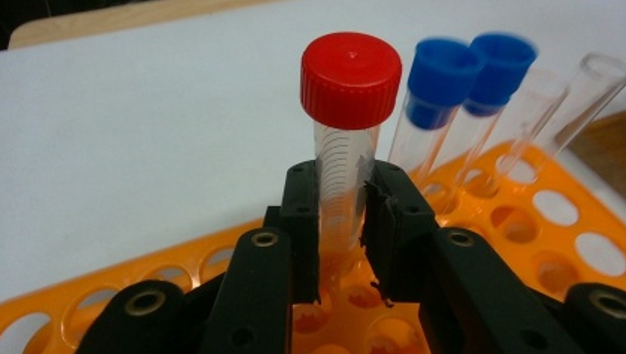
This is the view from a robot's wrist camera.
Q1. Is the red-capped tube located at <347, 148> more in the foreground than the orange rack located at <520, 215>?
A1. yep

